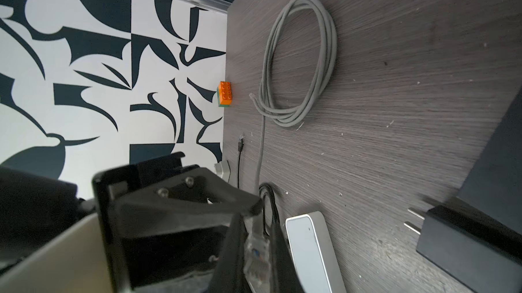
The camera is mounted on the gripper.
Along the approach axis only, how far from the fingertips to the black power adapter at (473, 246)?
1.4cm
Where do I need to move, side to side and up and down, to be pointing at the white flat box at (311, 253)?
right by 6.5cm and down by 17.5cm
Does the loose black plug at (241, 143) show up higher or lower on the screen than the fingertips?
higher
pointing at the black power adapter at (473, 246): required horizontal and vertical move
right by 13.5cm and down by 3.5cm
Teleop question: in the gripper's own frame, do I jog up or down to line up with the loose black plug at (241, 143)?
down
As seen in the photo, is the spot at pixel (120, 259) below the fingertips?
yes
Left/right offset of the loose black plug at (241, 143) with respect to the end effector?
left by 6.0cm
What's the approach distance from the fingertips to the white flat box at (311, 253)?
9.5cm
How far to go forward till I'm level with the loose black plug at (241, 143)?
38.3cm
